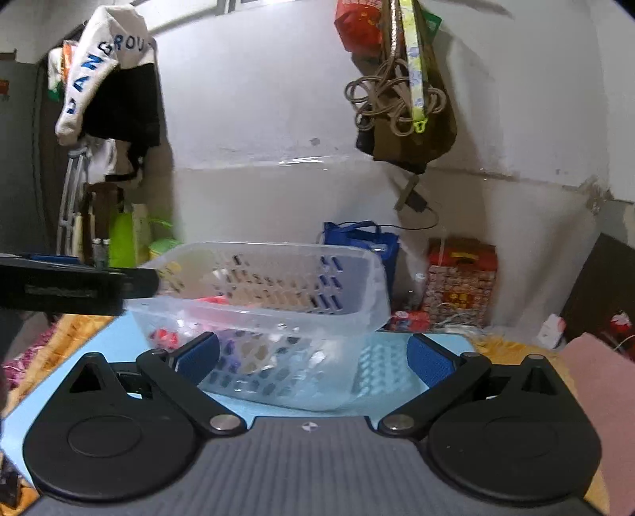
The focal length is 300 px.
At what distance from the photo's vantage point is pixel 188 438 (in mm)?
47

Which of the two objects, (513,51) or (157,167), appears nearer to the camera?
(513,51)

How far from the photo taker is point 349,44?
0.705 metres

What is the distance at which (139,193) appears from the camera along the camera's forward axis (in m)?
1.171

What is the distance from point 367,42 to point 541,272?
0.998m

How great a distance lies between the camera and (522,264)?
35.39 inches

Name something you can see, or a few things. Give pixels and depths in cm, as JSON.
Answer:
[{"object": "red patterned box", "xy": [460, 278], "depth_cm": 93.2}, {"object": "black bar", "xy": [79, 288], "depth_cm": 10.0}]

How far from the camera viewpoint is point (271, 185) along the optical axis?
3.390 ft

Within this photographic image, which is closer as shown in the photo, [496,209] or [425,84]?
[425,84]

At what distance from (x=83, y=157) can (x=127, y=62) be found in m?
0.663

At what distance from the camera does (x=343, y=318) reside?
0.719 feet

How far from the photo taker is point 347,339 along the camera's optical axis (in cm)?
23.8

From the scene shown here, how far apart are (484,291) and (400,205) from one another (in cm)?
43.4

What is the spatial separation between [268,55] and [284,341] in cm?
104.7

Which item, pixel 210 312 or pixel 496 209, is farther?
pixel 496 209

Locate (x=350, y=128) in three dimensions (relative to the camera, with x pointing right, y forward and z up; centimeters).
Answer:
(12.1, 91.0, 45.4)

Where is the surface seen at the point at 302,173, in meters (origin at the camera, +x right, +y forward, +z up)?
(-0.040, 0.996, 0.318)

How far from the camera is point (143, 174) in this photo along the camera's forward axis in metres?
1.129
